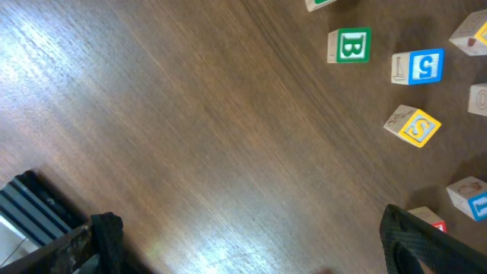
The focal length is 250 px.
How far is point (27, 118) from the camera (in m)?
0.292
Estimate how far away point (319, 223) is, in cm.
31.3
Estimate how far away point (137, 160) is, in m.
0.301
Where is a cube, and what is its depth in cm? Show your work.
Pixel: (413, 125)
Endpoints: (403, 139), (422, 110)
Size in pixels = sqrt((422 - 403)^2 + (139 - 110)^2) = 35 px
Real size: about 3.3 cm
Depth = focal length * real size / size in pixels = 250 * 3.3 / 35 = 23.6 cm
